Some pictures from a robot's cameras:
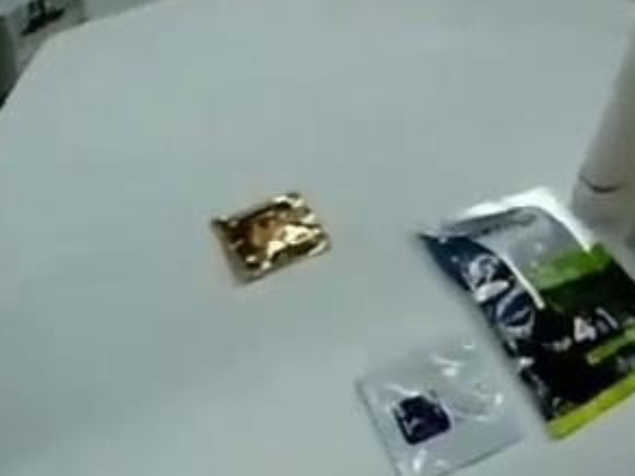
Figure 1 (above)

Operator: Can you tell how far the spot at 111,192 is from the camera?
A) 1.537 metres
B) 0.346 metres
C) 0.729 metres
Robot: B) 0.346 metres
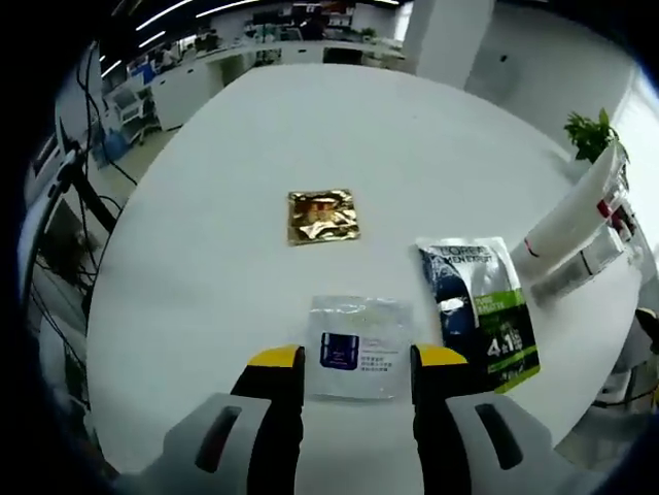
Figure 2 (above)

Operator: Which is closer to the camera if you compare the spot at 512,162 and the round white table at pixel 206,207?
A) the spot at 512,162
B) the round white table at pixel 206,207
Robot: B) the round white table at pixel 206,207
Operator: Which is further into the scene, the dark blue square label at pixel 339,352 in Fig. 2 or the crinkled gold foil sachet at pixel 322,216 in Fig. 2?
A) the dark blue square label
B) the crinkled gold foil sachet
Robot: B) the crinkled gold foil sachet
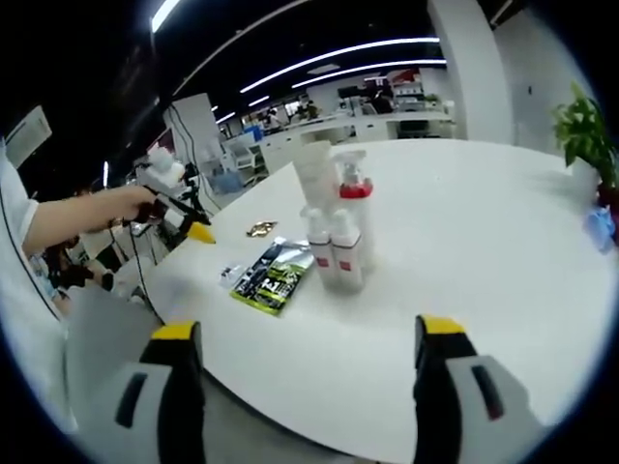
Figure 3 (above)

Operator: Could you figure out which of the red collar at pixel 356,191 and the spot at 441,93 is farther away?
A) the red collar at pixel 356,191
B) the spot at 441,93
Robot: B) the spot at 441,93
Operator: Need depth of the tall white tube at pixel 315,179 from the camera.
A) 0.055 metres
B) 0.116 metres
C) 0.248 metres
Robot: C) 0.248 metres
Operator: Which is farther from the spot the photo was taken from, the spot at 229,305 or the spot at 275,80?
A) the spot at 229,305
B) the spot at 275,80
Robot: B) the spot at 275,80
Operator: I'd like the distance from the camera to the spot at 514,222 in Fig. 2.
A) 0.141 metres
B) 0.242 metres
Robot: B) 0.242 metres
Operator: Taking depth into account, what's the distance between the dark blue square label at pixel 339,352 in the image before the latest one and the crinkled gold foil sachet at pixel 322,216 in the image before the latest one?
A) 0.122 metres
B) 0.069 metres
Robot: A) 0.122 metres
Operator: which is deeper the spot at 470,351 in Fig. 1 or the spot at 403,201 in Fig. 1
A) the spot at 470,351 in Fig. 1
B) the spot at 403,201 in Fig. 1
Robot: B) the spot at 403,201 in Fig. 1
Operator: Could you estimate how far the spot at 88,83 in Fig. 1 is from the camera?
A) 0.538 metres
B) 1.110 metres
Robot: A) 0.538 metres
